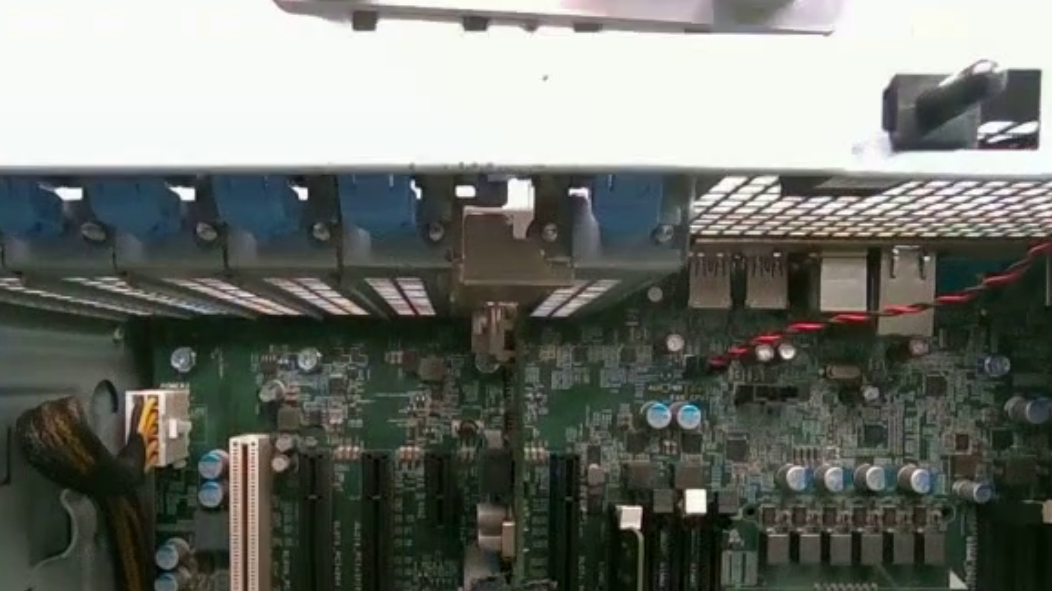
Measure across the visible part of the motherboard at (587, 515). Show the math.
Real size ≈ 27.8 cm
Opposite edges: (157, 515), (987, 515)
Apparent size = 987 - 157 = 830 px
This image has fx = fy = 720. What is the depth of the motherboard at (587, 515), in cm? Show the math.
Distance = focal length · real size / apparent size = 720 · 27.8 / 830 = 24.1 cm
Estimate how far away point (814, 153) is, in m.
0.086
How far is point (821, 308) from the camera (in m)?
0.210
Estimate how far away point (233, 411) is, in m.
0.237
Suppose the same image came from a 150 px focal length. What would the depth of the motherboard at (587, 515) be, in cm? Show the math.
Distance = focal length · real size / apparent size = 150 · 27.8 / 830 = 5.0 cm
